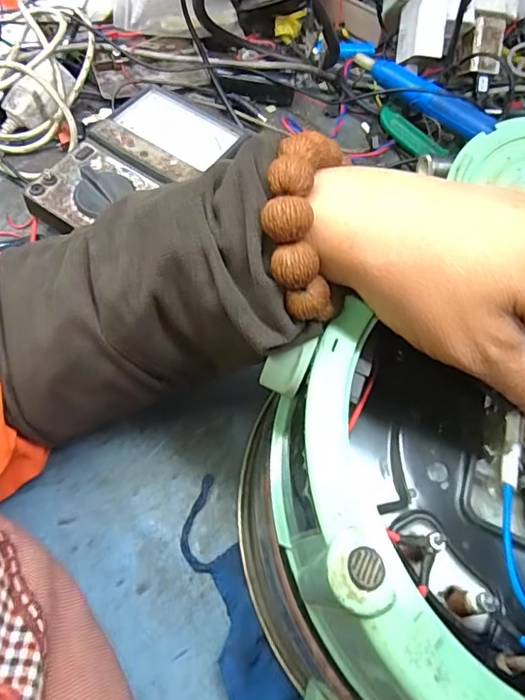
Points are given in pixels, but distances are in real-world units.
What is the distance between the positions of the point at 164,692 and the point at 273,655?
0.060 m

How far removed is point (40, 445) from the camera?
12.39 inches

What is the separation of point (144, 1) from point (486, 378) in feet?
1.512

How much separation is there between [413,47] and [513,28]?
0.176m

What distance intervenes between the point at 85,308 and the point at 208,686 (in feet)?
0.719

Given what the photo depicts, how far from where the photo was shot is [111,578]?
1.092 feet

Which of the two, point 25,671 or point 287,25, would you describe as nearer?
point 25,671

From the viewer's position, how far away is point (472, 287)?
17.2 cm

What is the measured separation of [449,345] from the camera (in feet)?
0.610

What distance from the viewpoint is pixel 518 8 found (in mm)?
485

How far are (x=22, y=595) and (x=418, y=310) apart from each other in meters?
0.203

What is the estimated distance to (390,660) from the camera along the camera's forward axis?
0.593 ft

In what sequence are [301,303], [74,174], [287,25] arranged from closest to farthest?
1. [301,303]
2. [74,174]
3. [287,25]

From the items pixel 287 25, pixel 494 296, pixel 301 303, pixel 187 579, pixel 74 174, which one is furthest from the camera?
pixel 287 25

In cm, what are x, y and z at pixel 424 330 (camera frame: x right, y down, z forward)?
(6.0, -0.9, 18.9)

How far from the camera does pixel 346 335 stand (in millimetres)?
222

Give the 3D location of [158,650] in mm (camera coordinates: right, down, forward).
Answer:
(-57, 159, 321)

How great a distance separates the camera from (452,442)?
0.245m

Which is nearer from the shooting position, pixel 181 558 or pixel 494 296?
pixel 494 296

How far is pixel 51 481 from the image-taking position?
0.349m

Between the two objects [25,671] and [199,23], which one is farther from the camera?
[199,23]

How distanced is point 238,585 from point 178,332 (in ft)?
0.582

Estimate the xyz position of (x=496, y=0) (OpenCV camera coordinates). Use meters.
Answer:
(0.248, -0.367, 0.456)
